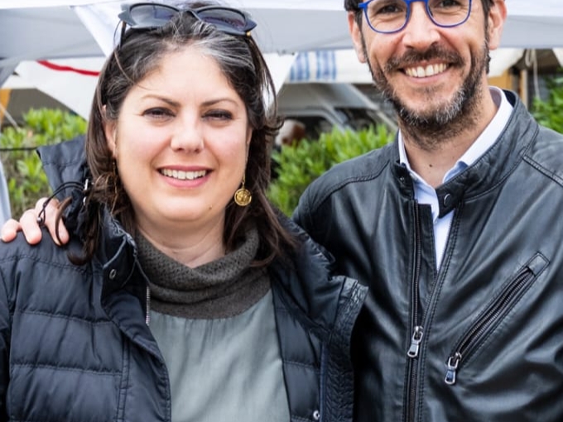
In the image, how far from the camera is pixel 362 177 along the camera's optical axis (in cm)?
231

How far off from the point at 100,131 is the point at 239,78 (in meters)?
0.27

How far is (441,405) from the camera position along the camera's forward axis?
6.59 feet

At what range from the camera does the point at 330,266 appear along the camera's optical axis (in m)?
2.19

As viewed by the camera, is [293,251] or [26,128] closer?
[293,251]

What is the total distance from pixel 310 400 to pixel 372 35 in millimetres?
675

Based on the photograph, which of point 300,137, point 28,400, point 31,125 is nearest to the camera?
point 28,400

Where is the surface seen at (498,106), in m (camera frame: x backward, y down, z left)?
(-2.21, -0.19, -0.40)

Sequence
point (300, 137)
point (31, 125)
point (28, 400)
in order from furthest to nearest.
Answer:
point (300, 137)
point (31, 125)
point (28, 400)

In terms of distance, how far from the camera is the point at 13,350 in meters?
1.89

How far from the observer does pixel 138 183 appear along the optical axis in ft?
6.56

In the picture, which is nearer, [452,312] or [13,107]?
[452,312]

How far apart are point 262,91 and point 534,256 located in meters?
0.56

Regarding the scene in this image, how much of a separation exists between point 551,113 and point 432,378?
215 inches

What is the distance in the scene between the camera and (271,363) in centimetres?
205

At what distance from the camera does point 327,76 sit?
942 centimetres

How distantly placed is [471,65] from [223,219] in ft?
1.72

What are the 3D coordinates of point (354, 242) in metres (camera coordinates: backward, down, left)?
(-2.23, 0.06, -0.14)

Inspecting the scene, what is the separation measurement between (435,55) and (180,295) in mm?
620

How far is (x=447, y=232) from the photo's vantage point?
2.10m

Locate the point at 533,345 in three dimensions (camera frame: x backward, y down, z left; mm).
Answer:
(-1976, 224, -419)

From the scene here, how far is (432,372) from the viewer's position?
2016 mm

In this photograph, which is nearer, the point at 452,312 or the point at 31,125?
the point at 452,312
